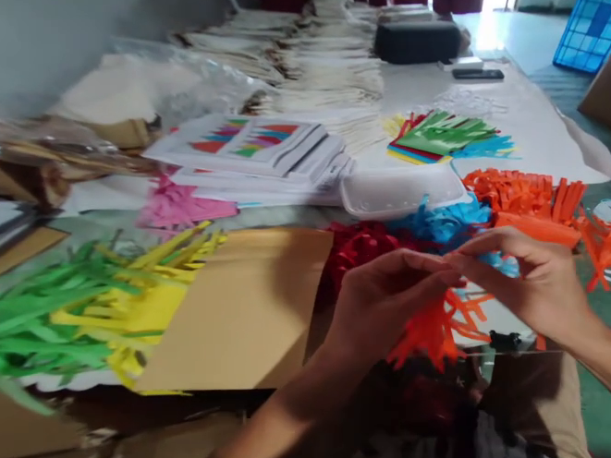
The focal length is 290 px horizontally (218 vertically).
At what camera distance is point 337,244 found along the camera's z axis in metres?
0.455

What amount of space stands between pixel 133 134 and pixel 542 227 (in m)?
0.864

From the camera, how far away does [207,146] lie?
21.85 inches

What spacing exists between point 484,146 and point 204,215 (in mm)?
579

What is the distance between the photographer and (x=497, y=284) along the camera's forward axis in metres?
0.173

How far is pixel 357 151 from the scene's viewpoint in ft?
2.067

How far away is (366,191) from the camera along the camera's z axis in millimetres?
499

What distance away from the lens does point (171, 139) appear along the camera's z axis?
61.6 cm

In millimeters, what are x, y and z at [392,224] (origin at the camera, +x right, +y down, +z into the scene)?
(128, -11, 443)

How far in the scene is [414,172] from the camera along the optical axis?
0.502 m

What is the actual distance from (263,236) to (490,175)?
425 millimetres

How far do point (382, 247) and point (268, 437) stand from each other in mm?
265

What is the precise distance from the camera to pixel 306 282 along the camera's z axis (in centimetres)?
41.6

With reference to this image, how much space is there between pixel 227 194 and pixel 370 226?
27.6 cm

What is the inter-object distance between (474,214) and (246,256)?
1.147 ft

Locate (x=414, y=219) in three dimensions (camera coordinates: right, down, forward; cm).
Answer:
(16.0, -2.2, 43.0)

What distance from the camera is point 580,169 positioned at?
0.436 metres

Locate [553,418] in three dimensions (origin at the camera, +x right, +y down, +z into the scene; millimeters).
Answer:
(372, 407, 343)
